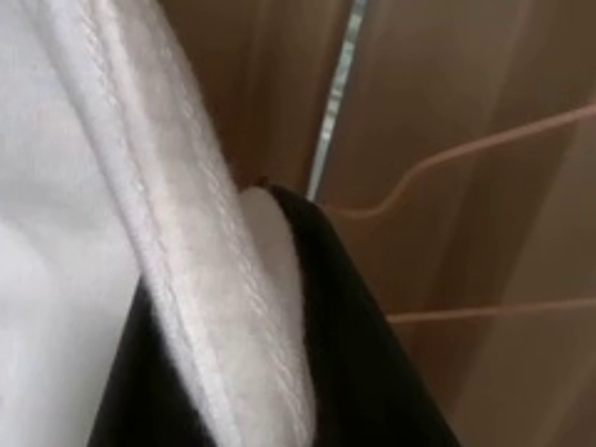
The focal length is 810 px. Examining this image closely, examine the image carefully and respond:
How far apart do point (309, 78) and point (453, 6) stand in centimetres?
14.7

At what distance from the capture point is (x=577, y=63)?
577 millimetres

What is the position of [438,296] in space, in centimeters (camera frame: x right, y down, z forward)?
(12.7, 6.9, 77.7)

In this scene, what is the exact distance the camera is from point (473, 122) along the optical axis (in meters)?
0.647

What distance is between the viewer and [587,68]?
57.7cm

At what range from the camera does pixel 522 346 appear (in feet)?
2.452

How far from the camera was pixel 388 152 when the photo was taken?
0.709 meters

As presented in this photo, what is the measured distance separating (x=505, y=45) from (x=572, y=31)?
0.154 ft

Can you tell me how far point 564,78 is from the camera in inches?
23.16

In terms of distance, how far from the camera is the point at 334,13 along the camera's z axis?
2.132 ft

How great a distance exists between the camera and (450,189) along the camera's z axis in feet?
2.282

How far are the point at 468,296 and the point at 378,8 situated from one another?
27.7 centimetres

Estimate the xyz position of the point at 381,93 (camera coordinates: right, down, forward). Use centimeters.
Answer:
(6.4, -10.7, 67.6)

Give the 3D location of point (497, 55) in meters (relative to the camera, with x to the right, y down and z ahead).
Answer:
(0.140, -0.121, 0.606)

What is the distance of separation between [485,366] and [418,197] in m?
0.185

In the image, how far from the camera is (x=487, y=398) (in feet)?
2.641
